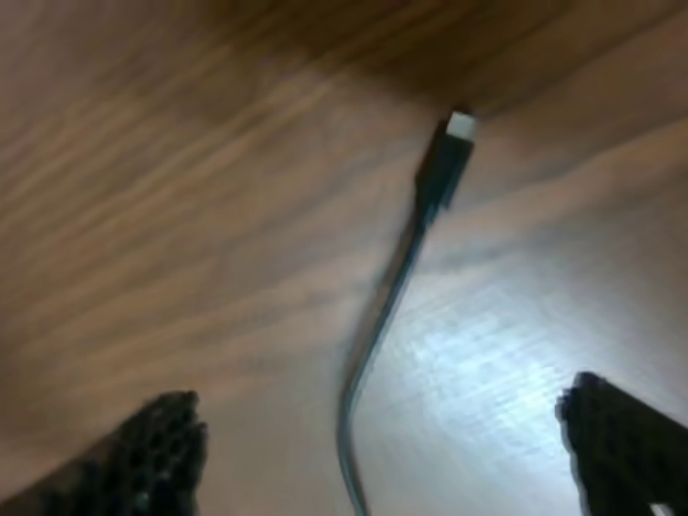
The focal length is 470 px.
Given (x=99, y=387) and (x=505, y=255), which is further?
(x=99, y=387)

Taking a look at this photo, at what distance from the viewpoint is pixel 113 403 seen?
0.207m

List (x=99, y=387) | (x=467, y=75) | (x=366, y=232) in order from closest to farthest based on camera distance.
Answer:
(x=467, y=75)
(x=366, y=232)
(x=99, y=387)

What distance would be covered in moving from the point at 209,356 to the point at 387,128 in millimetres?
114

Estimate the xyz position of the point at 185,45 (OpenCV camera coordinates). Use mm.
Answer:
(-51, -69, 152)

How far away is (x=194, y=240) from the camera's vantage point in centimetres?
17.5

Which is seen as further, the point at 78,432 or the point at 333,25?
the point at 78,432

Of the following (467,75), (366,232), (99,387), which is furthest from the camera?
(99,387)

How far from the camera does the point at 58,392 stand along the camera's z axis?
210 millimetres

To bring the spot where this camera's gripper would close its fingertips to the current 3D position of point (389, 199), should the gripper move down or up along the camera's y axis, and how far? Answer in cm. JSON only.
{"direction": "up", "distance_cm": 5.4}

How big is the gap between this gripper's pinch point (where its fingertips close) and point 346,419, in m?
0.101

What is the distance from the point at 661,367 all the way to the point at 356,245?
0.121 metres

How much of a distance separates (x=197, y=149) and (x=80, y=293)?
0.261ft

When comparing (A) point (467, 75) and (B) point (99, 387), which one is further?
(B) point (99, 387)

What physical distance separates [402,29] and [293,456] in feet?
0.566

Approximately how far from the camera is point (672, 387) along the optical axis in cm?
16.6

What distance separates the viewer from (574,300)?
0.526 ft

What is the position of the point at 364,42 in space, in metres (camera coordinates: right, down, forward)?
(0.007, -0.067, 0.143)

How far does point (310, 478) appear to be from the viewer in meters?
0.206

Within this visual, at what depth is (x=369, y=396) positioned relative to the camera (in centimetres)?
18.7

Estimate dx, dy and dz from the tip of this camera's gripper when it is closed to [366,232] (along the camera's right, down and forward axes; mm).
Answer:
(3, -43, 69)

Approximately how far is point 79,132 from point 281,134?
0.240 feet

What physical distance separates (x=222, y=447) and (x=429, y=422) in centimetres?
9.2

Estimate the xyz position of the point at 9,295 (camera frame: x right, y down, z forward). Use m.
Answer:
(-0.137, 0.016, 0.196)

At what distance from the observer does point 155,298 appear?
0.186 m

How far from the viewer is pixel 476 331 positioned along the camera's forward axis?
170 mm

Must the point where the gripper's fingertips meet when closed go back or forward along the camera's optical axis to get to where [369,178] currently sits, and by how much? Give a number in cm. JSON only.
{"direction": "forward", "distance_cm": 6.2}
